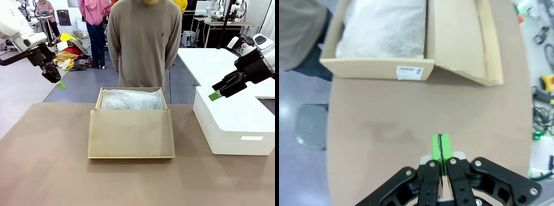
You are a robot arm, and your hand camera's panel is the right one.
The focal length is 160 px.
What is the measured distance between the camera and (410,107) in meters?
0.370

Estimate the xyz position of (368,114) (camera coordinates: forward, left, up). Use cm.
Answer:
(35.6, 11.3, -2.0)

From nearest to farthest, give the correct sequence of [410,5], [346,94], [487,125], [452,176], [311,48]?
[452,176] < [410,5] < [346,94] < [487,125] < [311,48]

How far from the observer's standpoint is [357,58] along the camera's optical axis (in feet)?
0.804

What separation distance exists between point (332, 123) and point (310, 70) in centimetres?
45.2

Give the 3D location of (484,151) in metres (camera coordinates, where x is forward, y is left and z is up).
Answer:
(0.383, -0.181, -0.124)

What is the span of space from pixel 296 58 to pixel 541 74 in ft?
3.653

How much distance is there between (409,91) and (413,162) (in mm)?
170

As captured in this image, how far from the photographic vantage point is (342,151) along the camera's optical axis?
1.108 feet

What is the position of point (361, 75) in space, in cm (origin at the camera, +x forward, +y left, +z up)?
(33.9, 12.8, 6.9)

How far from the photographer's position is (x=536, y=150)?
0.487m

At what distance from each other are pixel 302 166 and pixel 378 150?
4.323 ft

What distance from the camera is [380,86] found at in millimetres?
367

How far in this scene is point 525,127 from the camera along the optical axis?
1.343 feet

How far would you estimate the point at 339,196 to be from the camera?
1.052 ft

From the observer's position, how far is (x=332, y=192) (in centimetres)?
32.0

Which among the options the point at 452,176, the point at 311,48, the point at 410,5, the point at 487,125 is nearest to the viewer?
the point at 452,176

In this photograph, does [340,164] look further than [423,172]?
Yes

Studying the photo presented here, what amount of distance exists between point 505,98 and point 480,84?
0.093 m

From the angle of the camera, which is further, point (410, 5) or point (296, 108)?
point (296, 108)

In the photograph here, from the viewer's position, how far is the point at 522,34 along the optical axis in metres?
0.450

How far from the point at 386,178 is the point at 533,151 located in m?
0.575

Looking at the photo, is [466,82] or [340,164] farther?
[466,82]
